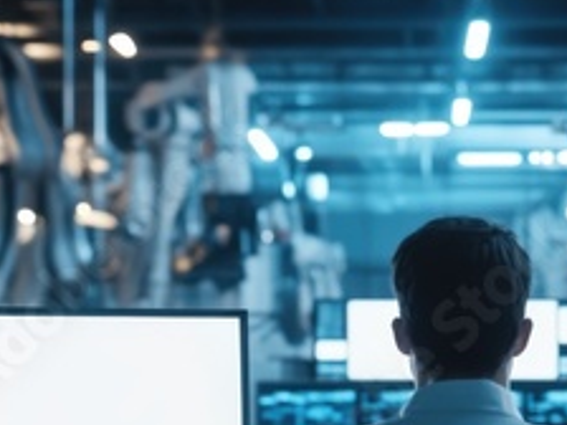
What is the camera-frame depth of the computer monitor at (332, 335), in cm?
554.3
